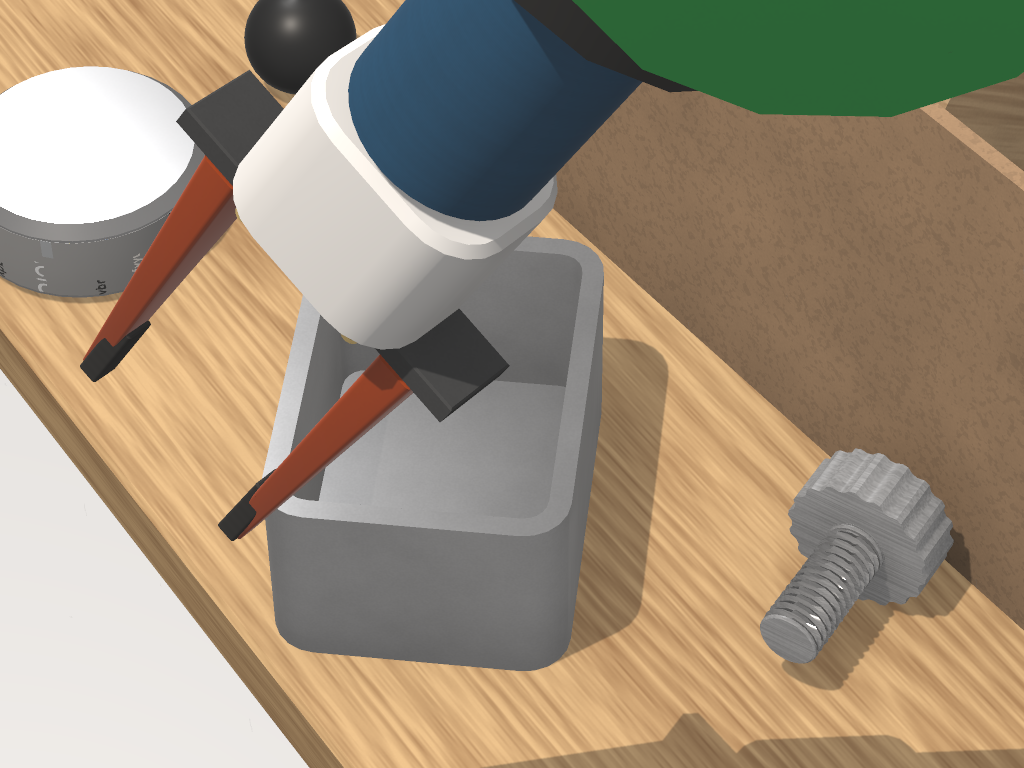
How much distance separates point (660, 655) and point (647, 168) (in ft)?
0.54

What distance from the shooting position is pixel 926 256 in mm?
972

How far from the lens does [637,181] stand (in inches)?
43.10

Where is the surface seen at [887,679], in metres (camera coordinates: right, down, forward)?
(0.114, 0.090, 1.016)

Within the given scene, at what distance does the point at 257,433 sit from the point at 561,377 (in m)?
0.10

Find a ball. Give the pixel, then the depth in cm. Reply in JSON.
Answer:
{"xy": [295, 38], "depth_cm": 116.4}

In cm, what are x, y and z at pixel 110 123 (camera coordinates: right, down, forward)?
(-13.7, -8.9, 113.3)

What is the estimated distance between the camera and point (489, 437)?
107.9cm

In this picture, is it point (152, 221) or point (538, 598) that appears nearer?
point (538, 598)

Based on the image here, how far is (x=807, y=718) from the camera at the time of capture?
3.302 feet

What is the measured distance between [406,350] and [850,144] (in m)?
0.30

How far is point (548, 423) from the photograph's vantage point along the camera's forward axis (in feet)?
3.55

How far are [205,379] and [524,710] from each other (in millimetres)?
172

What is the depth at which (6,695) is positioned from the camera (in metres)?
1.86

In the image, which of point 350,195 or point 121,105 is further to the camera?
point 121,105

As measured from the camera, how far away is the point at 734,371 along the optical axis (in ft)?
3.62

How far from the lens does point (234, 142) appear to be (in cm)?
71.8

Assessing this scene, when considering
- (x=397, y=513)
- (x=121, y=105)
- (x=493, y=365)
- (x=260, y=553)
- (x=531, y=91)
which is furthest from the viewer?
(x=121, y=105)

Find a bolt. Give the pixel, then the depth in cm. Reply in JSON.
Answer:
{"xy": [855, 548], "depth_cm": 100.8}
